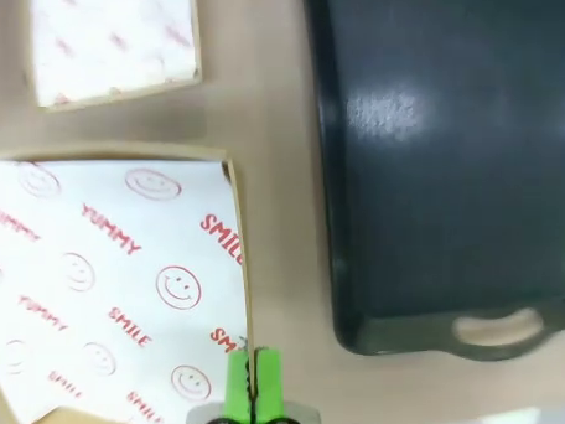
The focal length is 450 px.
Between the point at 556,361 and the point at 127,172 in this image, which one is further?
the point at 556,361

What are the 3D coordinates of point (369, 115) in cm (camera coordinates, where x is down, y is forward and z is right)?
(-6.9, 31.3, 6.2)

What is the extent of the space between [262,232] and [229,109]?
0.310ft

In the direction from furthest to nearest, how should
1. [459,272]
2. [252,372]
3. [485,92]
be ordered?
[459,272], [485,92], [252,372]

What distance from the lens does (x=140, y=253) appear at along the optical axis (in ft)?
0.462

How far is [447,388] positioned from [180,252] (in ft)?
1.082

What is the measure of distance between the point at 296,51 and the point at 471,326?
262 mm

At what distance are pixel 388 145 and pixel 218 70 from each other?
133 millimetres

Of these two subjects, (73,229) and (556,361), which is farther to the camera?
(556,361)

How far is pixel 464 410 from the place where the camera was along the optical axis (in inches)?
14.83

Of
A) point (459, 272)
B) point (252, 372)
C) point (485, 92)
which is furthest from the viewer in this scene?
point (459, 272)

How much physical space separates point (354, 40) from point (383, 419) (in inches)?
12.79

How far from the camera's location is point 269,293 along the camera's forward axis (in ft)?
1.153

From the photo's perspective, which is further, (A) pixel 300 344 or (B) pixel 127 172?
(A) pixel 300 344

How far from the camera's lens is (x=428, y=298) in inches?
13.73

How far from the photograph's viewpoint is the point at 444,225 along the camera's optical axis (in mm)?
332

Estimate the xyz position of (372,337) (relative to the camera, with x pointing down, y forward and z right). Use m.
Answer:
(0.098, 0.341, 0.072)

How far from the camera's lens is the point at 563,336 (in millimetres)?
359

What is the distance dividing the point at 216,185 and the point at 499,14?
28.1 cm

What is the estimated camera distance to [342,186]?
0.323m

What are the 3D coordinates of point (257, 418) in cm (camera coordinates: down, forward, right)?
(5.2, 10.6, -0.6)

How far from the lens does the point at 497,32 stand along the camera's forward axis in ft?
0.964

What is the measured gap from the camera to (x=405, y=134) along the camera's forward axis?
0.316 m
